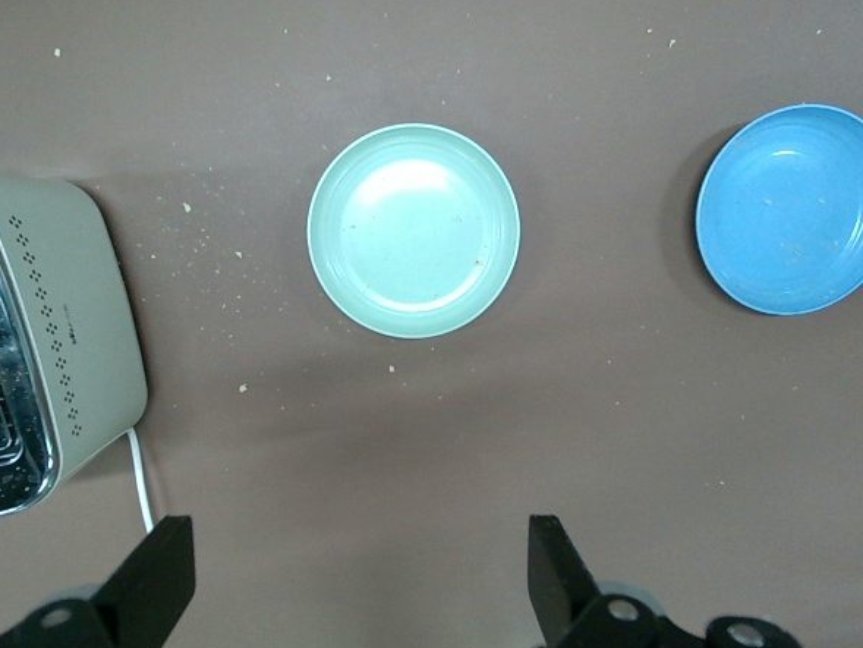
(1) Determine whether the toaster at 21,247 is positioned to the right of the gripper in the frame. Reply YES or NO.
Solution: NO
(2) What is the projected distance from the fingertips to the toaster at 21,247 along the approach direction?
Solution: 9.4 inches
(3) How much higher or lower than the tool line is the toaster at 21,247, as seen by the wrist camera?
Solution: 3.5 inches up
